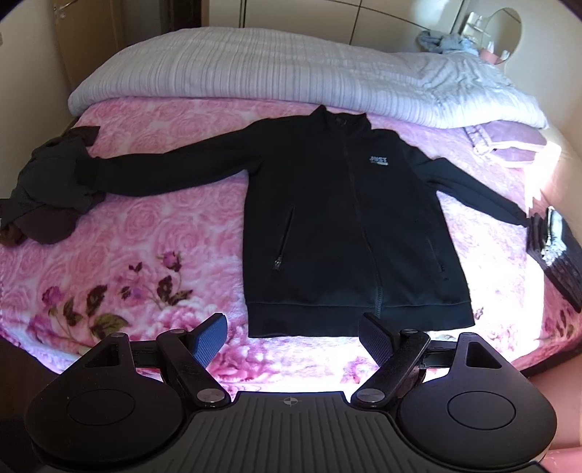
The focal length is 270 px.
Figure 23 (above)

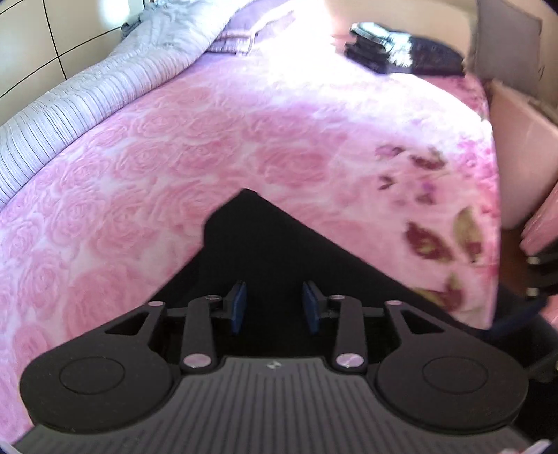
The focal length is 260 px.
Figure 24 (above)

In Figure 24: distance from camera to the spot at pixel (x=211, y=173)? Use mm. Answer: 344 mm
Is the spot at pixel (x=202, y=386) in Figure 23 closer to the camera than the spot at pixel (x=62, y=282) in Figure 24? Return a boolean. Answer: true
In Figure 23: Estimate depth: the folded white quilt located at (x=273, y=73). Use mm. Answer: 734 mm
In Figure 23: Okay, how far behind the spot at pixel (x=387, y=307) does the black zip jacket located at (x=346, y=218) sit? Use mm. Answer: 87 mm
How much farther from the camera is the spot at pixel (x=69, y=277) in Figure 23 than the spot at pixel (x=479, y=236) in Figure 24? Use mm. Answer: 169 mm
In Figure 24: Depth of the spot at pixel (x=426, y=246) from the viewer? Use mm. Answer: 248 mm
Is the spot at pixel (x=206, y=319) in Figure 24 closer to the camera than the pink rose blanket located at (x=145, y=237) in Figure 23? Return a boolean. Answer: true
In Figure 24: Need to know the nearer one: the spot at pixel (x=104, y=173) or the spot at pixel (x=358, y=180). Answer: the spot at pixel (x=358, y=180)
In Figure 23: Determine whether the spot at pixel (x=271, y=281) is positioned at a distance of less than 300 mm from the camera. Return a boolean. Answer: false
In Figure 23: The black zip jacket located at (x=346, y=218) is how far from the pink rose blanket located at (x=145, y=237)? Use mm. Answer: 419 mm
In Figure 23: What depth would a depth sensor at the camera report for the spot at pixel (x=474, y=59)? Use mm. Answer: 885 mm
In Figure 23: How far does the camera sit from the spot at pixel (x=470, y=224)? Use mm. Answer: 631 mm
